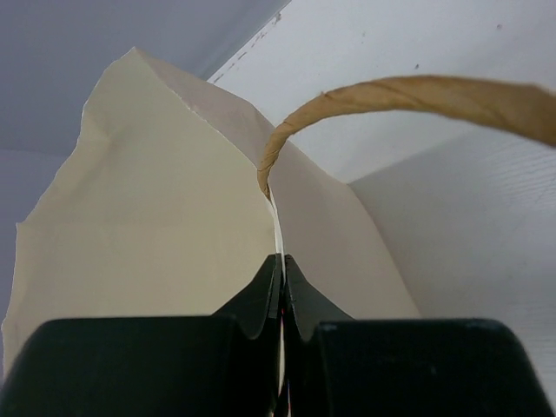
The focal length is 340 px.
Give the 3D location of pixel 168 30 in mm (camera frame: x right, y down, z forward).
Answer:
(-185, -293, 541)

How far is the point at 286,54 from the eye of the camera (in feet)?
1.582

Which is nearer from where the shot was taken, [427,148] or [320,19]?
[427,148]

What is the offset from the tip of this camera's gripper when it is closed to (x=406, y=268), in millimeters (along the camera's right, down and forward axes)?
(131, 40, 216)

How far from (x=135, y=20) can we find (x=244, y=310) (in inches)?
22.36

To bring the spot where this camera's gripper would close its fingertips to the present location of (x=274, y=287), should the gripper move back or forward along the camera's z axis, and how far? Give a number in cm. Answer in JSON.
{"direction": "back", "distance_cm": 4.5}

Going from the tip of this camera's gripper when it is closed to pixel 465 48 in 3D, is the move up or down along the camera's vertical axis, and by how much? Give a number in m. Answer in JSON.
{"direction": "up", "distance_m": 0.176}

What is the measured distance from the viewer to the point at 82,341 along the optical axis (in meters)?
0.032

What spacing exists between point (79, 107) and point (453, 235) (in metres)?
0.726

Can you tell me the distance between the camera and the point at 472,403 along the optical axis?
0.029 metres

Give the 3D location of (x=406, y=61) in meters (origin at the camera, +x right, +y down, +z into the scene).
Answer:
(0.129, -0.163, 0.362)

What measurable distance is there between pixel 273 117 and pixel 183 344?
1.621 ft

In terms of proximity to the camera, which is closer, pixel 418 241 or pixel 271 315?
pixel 271 315

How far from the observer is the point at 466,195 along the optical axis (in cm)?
32.3

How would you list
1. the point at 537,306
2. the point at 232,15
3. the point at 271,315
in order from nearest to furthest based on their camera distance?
the point at 271,315 < the point at 537,306 < the point at 232,15

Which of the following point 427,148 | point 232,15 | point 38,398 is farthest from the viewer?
point 232,15

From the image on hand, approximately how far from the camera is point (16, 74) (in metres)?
0.566

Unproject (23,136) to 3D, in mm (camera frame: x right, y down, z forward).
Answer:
(-586, -172, 755)

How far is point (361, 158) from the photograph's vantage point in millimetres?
401

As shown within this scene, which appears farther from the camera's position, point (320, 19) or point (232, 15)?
point (232, 15)

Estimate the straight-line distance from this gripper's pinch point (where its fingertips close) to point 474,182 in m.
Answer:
0.251

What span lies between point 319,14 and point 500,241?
35.0 cm

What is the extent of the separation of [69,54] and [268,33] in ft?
1.075

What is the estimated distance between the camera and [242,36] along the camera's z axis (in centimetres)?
55.4

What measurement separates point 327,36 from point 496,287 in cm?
34.8

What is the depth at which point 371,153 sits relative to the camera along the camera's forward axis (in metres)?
0.393

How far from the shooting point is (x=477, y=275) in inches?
12.48
